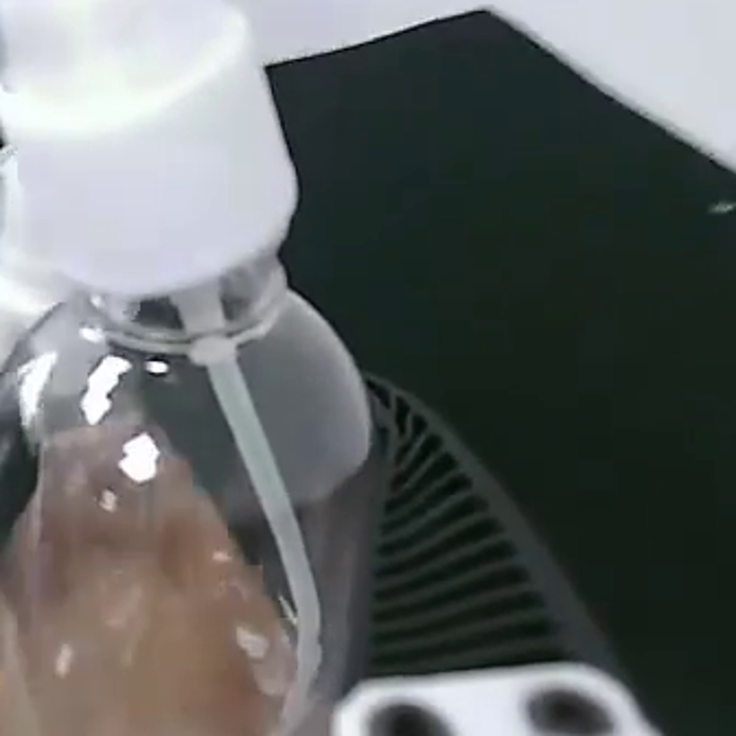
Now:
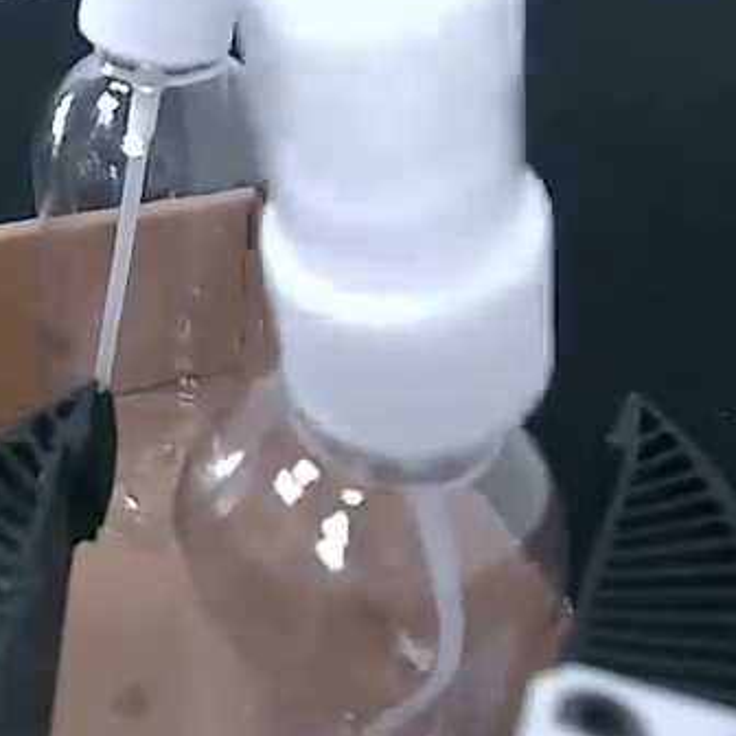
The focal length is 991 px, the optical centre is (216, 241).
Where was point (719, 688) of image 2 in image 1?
on the gripper
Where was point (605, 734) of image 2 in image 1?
on the gripper
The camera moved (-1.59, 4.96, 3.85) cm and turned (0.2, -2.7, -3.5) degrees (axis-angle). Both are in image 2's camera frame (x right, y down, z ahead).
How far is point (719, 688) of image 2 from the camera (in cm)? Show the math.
In image 1: it moves with the camera, so can't triangulate
Estimated depth ≈ 8.1 cm
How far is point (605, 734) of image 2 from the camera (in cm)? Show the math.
In image 1: it moves with the camera, so can't triangulate
Estimated depth ≈ 7.3 cm
